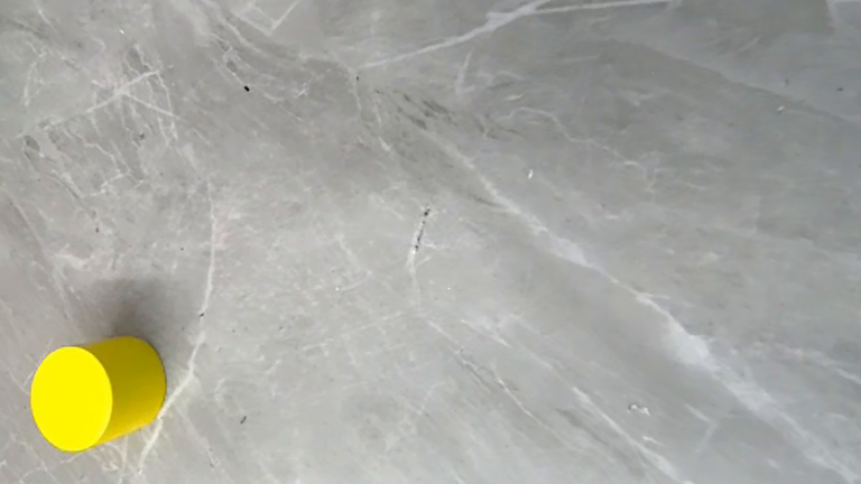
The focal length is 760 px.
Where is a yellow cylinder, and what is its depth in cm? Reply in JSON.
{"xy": [94, 392], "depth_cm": 23.0}
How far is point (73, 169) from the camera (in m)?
0.271
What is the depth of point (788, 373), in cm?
20.3
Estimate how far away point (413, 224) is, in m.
0.235
